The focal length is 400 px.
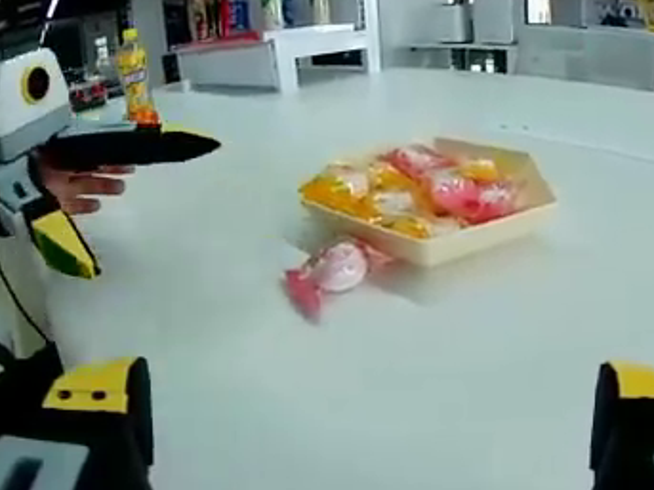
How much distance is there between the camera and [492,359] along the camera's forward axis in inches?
7.52

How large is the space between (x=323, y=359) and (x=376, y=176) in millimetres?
186

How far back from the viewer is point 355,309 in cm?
24.4

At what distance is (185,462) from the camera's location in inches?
6.19

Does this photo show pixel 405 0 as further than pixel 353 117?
Yes

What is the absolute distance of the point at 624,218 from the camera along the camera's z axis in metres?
0.28

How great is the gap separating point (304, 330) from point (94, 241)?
258 millimetres

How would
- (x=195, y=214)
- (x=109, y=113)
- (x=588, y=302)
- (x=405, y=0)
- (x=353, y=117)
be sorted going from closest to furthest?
1. (x=588, y=302)
2. (x=195, y=214)
3. (x=353, y=117)
4. (x=109, y=113)
5. (x=405, y=0)

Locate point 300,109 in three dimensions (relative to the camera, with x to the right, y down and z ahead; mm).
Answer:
(-58, -276, 790)

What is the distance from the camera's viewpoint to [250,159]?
52.5cm

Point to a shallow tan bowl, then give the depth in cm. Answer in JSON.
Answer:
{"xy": [473, 246], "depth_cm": 25.7}

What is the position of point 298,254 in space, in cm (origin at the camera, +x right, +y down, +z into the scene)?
(-2.2, 0.7, 30.6)

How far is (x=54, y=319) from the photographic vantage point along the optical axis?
25.0cm

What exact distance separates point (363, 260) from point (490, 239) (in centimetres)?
8.8

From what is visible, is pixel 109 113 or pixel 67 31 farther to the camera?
pixel 67 31

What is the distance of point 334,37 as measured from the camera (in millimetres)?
1034

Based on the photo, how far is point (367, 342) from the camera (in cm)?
21.8

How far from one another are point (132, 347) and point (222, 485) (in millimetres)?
114
